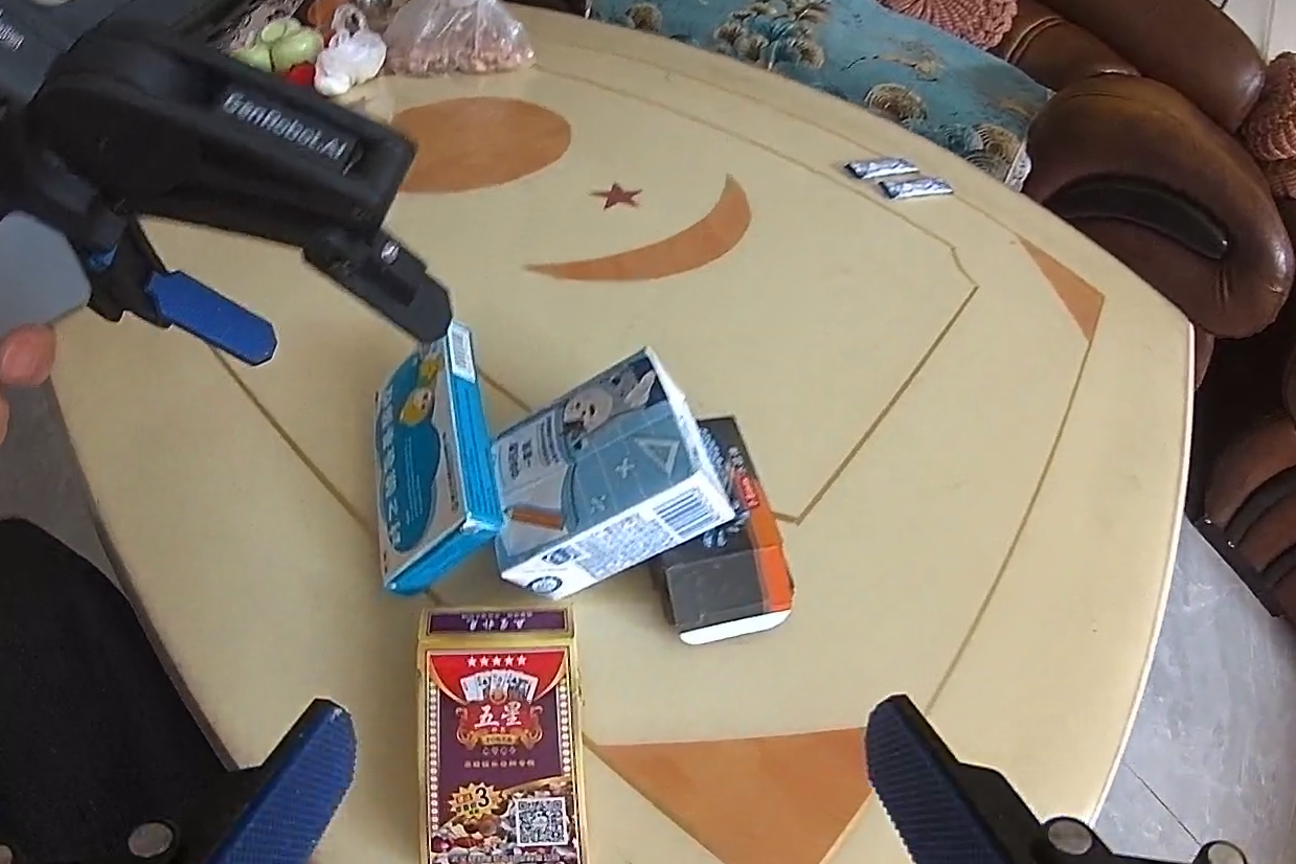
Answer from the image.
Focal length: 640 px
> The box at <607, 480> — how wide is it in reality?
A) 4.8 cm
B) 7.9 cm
B) 7.9 cm
